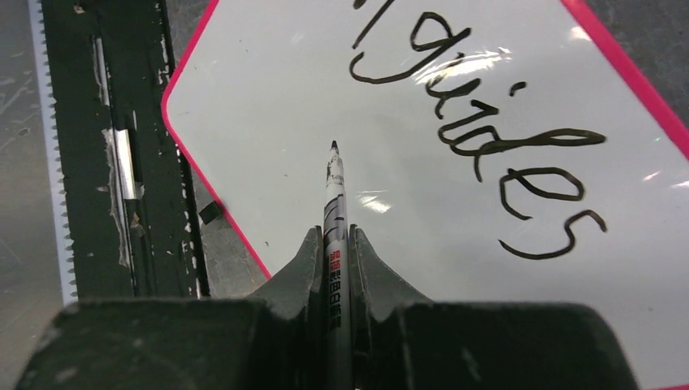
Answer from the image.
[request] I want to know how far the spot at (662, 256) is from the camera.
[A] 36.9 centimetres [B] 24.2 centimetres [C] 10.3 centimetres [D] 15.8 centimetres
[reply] [D]
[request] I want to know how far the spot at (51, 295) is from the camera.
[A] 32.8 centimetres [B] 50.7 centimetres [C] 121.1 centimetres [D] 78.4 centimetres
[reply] [A]
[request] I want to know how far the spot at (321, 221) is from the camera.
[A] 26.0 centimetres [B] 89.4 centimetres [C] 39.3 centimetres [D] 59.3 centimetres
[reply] [A]
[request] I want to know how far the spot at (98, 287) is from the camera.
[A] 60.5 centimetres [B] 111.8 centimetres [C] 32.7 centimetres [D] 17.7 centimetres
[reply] [C]
